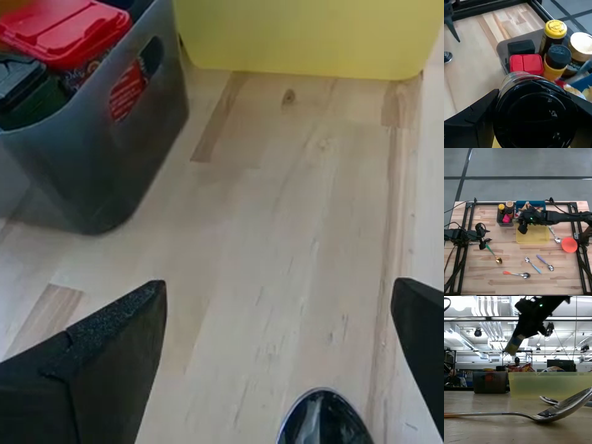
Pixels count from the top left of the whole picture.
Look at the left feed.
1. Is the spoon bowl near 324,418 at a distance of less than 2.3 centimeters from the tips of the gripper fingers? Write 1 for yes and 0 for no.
0
